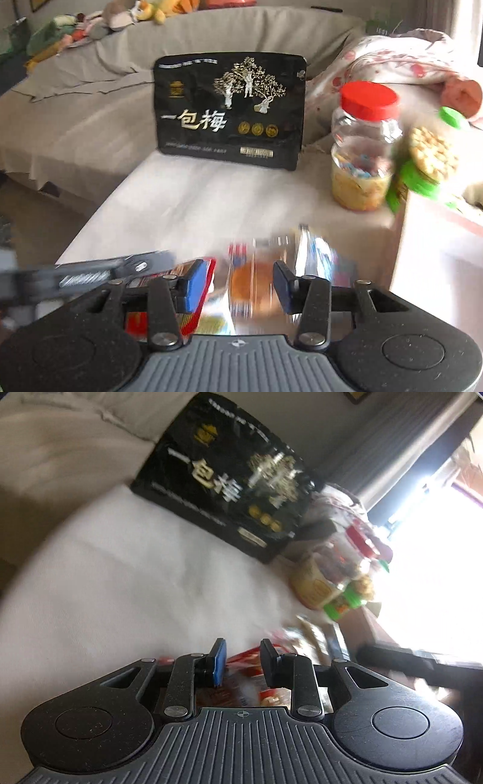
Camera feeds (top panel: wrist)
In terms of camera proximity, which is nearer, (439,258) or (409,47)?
(439,258)

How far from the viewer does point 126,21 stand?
2.904 ft

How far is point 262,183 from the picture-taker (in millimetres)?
344

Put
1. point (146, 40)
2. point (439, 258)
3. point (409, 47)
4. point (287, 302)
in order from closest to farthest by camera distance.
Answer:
point (287, 302) → point (439, 258) → point (409, 47) → point (146, 40)

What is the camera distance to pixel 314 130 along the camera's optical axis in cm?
40.1

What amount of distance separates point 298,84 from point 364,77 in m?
0.117

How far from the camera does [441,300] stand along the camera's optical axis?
0.189 metres

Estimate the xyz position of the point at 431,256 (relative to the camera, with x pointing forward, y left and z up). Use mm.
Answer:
(225, -224, -68)

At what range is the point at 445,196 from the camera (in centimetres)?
22.2

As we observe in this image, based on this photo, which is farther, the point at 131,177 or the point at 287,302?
the point at 131,177

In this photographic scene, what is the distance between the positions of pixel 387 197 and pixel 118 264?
320 millimetres

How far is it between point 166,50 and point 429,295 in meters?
1.174

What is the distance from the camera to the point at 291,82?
0.985 feet

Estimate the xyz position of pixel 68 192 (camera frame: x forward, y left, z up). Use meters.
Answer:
(0.772, 0.646, 0.022)

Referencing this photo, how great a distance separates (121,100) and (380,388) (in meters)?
0.992

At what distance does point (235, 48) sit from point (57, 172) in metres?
0.802

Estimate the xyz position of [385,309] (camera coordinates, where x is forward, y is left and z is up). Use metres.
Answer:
(0.071, -0.052, -0.040)

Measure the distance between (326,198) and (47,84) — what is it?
76.04 inches

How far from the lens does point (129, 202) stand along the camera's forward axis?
0.344 m

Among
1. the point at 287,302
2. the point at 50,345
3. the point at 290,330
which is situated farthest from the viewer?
the point at 290,330

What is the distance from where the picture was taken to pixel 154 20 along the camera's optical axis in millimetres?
858

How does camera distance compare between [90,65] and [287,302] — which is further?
[90,65]

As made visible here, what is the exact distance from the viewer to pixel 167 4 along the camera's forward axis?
809mm
